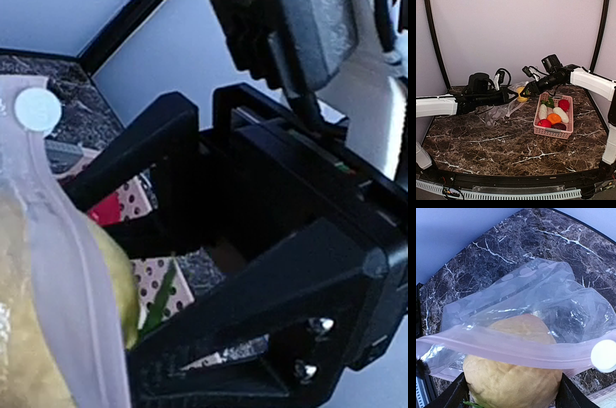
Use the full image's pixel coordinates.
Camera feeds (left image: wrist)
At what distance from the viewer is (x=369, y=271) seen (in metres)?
0.113

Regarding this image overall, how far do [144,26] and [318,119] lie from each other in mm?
674

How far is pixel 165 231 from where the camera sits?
0.193 m

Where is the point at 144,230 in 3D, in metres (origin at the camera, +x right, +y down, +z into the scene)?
(-0.024, 0.011, 0.193)

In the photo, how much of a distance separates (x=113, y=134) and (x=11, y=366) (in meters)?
0.597

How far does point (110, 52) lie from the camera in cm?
77.7

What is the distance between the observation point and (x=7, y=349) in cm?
10.6

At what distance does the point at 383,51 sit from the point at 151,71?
673mm

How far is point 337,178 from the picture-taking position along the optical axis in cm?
13.9

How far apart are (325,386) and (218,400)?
3.4 centimetres

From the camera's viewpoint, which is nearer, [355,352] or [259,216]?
[355,352]

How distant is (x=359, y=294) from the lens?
0.116 m

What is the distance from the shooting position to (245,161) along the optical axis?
0.160m

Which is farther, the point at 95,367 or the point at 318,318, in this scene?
the point at 318,318

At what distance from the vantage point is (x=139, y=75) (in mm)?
765

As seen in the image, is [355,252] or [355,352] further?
[355,352]

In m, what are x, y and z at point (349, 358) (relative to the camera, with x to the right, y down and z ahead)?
(0.044, 0.044, 0.135)
